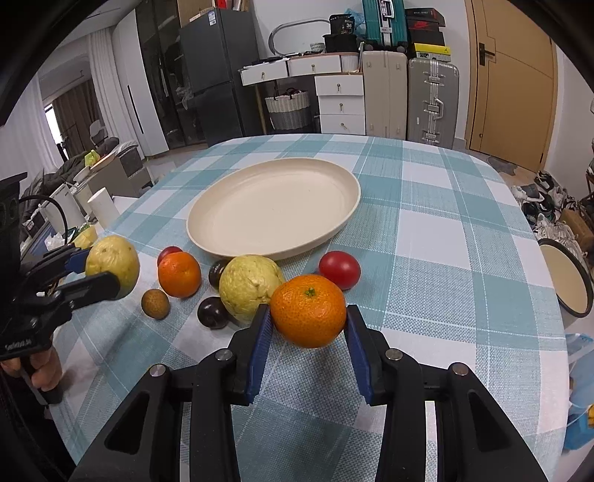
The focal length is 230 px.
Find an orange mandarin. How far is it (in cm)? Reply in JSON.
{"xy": [308, 310], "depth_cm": 10.3}
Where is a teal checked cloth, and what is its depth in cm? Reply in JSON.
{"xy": [427, 237], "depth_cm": 20.3}
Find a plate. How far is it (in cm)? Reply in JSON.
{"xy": [275, 206], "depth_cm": 26.2}
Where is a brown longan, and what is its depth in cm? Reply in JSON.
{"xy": [155, 303], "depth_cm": 15.8}
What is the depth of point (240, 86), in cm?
146.9
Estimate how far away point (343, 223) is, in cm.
18.9
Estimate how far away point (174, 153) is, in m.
2.353
